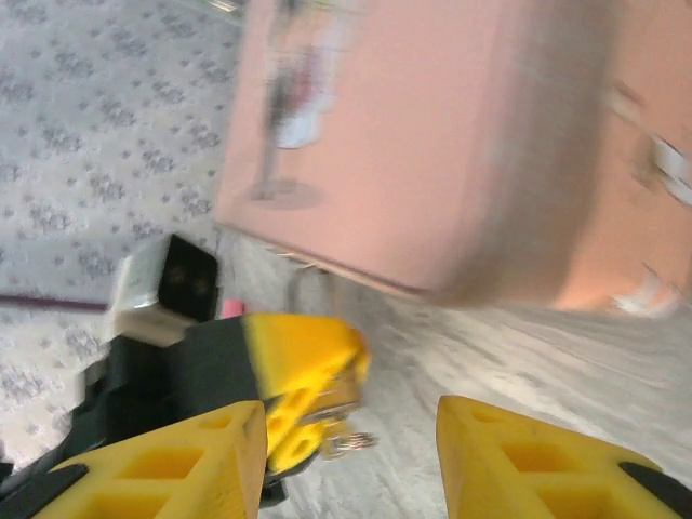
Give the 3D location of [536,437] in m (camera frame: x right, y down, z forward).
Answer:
(0.032, 0.030, 0.071)

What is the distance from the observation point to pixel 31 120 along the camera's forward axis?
59.0cm

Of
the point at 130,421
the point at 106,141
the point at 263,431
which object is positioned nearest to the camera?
the point at 263,431

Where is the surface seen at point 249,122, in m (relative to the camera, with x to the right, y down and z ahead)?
(-0.055, -0.077, 0.237)

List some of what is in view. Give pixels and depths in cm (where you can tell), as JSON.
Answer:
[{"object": "key", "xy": [357, 440]}, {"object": "padlock", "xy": [344, 395], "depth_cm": 16.8}]

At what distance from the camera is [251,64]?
25.4 centimetres

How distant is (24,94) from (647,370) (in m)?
0.76

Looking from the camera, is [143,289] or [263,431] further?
[143,289]

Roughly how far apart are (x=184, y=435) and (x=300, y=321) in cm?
9.0

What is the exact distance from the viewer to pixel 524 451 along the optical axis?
0.236 ft

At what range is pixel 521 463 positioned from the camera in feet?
0.24

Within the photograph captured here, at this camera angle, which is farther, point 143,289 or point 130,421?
point 143,289

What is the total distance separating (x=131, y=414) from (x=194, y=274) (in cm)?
8.3

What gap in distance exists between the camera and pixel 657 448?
0.403 feet

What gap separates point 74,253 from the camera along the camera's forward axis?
606mm

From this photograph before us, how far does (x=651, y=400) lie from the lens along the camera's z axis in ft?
0.41

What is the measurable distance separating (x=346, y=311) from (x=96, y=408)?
0.539ft

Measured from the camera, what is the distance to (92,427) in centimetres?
14.7
